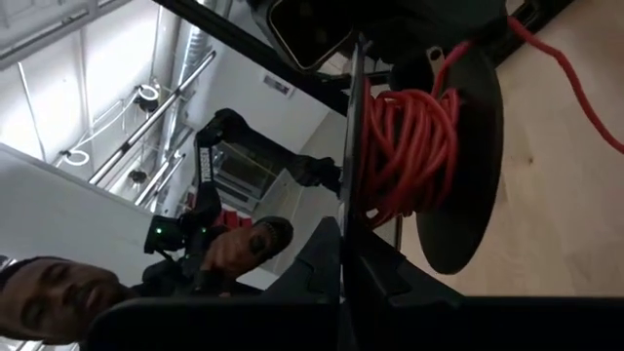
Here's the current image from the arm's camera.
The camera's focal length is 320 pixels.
Along the camera's viewing axis, the coil at (x=409, y=146) is 0.11 metres out.
The range from the camera to the surface at (x=60, y=148) is 3.43 metres.
The camera's distance to the surface at (x=29, y=26) comes out to 2.36 metres.
The surface at (x=565, y=177) is at a depth of 0.33 metres.
